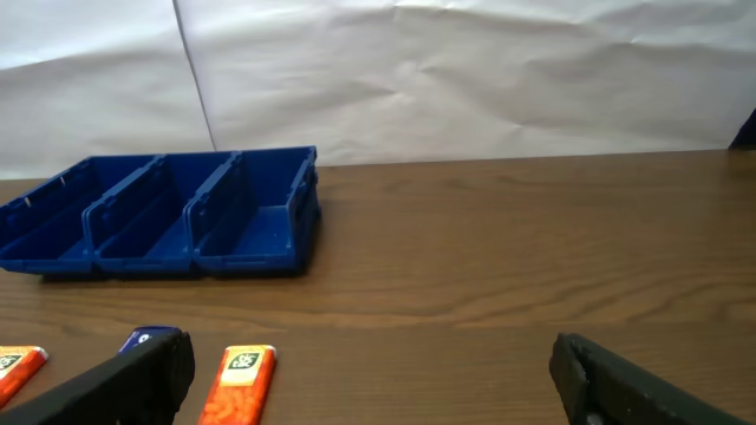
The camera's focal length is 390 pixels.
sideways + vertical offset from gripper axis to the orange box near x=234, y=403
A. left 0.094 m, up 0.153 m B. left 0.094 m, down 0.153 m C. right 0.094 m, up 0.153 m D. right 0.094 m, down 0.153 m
B

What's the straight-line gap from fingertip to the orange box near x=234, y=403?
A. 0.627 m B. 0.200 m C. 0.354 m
B

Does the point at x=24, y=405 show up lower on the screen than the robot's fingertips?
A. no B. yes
B

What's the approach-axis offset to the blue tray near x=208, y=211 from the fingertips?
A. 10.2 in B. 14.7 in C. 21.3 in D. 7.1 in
A

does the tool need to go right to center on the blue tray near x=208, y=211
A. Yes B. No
B

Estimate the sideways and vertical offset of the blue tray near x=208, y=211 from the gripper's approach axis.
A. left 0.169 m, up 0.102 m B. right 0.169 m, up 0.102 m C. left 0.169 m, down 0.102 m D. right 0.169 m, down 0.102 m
C

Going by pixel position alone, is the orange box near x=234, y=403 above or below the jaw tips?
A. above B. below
B

